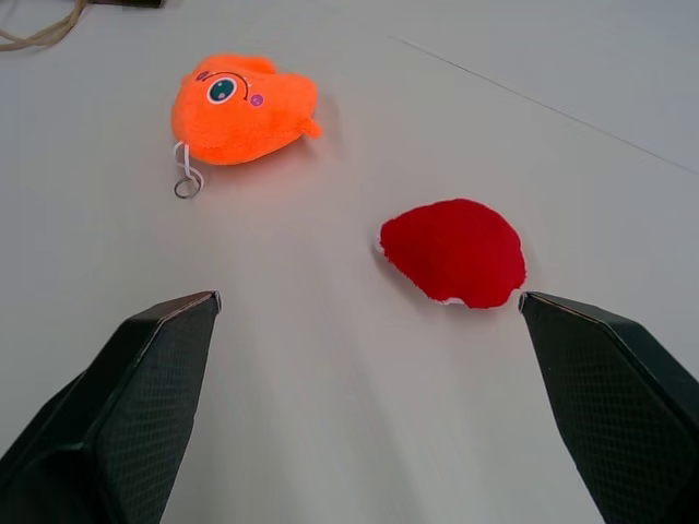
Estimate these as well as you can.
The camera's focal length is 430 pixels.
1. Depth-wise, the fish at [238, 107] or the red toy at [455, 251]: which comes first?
the red toy
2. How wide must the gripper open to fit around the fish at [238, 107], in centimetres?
8.8 centimetres
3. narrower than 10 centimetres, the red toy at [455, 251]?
yes
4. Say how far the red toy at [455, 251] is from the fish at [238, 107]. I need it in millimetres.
154 millimetres
